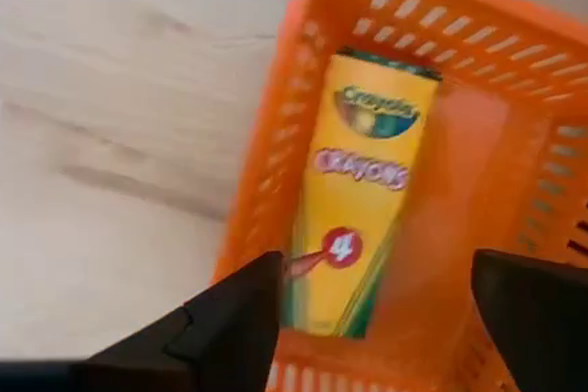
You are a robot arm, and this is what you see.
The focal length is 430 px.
The span of the crayon pack near column 358, row 187 along its longest direction is 9.3 centimetres.
The real width of the crayon pack near column 358, row 187 is roughly 3.3 centimetres.
Weighing the tray near column 544, row 132 against the crayon pack near column 358, row 187 for camera distance, the nearer is the crayon pack.
